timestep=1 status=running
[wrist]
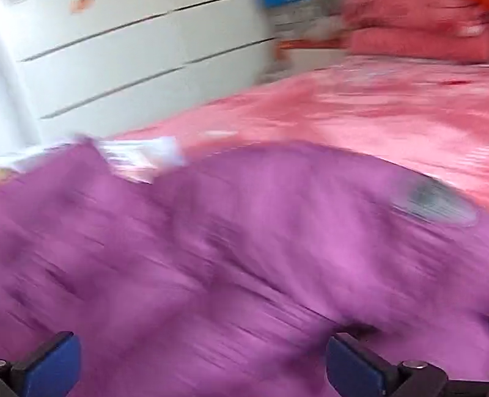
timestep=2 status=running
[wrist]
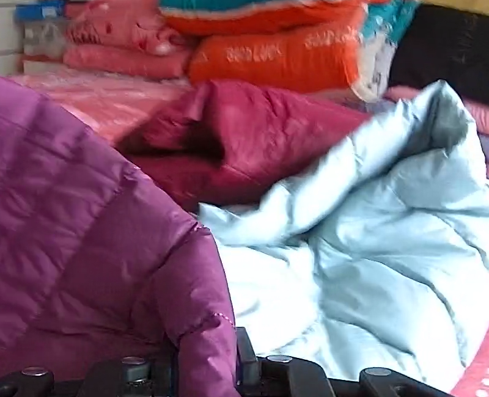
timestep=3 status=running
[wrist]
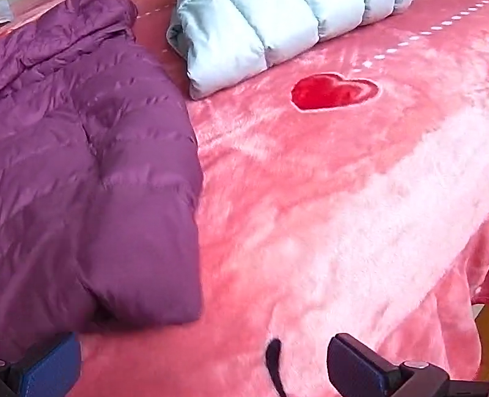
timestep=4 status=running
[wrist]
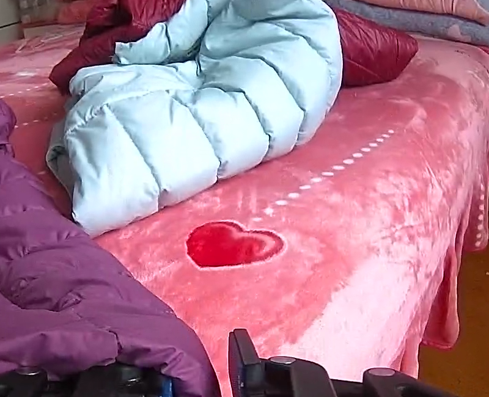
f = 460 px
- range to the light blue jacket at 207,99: 37 cm
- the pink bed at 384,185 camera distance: 42 cm
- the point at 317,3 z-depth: 40 cm
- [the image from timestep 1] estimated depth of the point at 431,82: 95 cm
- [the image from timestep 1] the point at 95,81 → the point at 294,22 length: 99 cm
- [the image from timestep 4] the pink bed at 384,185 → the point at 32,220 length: 30 cm
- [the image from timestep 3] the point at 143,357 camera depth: 21 cm
